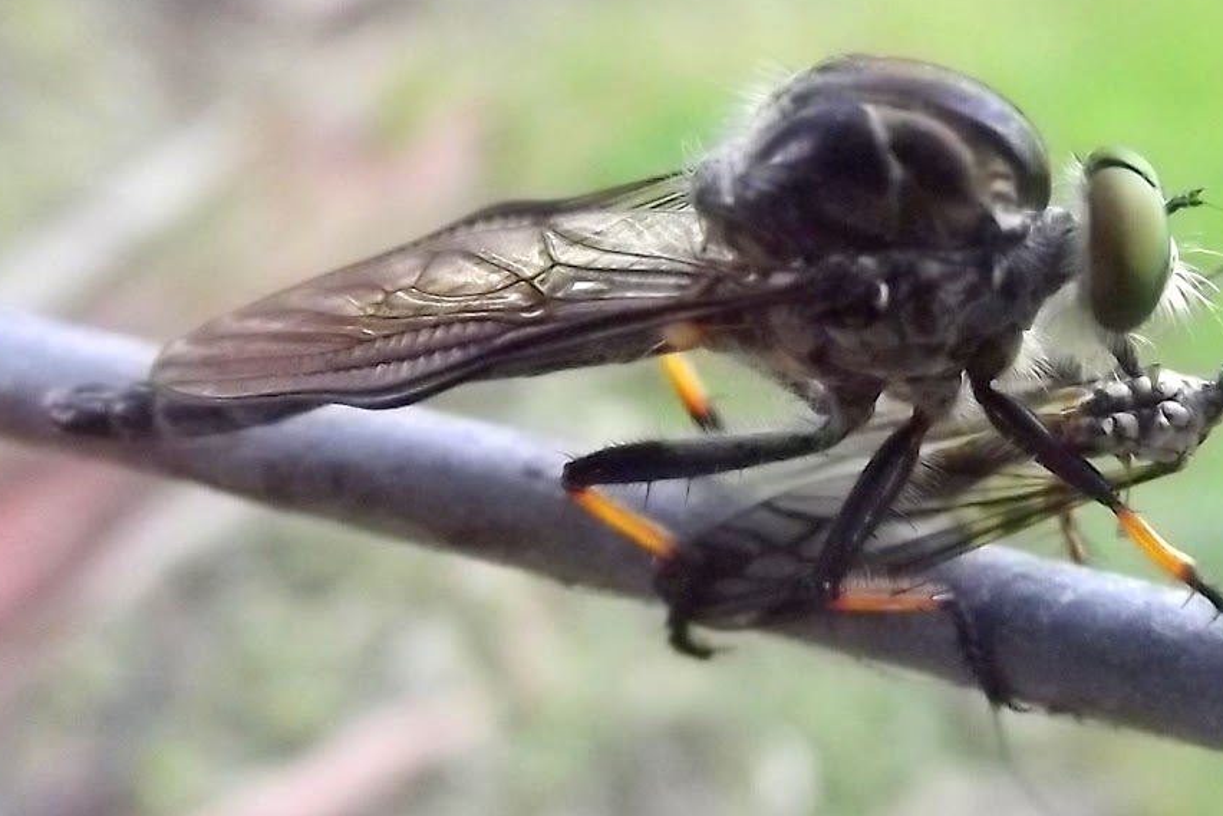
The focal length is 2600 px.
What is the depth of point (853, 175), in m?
0.05
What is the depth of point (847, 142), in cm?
4.6
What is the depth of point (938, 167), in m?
0.05
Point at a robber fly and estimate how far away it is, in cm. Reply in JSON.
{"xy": [741, 270], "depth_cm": 4.7}
